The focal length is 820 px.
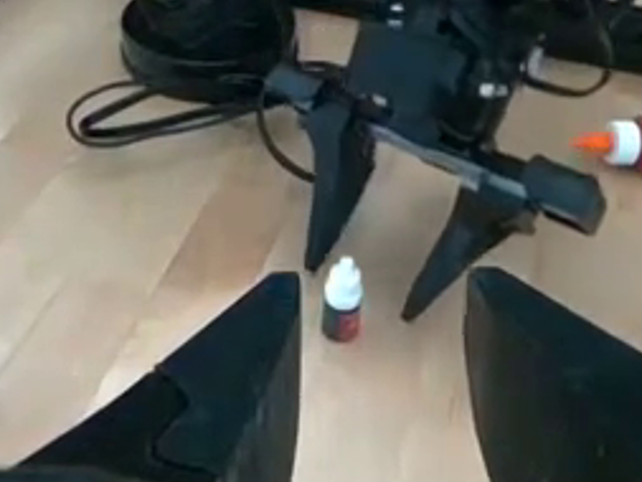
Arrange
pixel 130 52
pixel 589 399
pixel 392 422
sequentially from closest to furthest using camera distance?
1. pixel 589 399
2. pixel 392 422
3. pixel 130 52

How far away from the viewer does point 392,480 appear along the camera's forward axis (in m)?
0.365

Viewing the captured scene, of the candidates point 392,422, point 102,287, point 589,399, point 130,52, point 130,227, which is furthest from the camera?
point 130,52

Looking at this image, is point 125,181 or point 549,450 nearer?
point 549,450

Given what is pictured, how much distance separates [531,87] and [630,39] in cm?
10.0

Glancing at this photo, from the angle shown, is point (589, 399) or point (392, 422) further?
point (392, 422)

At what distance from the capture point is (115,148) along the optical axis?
0.511 m

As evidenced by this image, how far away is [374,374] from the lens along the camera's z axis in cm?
40.5

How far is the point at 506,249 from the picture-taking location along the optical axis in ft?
1.547

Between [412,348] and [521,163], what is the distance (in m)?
0.107

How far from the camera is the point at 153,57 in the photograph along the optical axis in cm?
54.1

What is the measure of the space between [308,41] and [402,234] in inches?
8.27

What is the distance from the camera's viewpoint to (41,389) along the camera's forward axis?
384 mm

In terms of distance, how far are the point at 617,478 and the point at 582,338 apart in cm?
2.1

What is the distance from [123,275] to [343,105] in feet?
0.482

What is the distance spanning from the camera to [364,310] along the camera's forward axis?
43.2cm

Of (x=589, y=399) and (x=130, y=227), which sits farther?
(x=130, y=227)

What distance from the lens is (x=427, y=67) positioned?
0.364 metres

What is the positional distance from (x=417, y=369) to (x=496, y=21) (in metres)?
0.172

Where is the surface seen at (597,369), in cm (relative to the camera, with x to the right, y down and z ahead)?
(2.6, 1.2, 7.8)

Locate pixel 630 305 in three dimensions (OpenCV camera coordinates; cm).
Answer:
(16.7, 3.4, 44.8)

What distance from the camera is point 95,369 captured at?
39.4 centimetres

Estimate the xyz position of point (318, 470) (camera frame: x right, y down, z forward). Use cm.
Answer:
(-0.1, 9.9, 36.6)
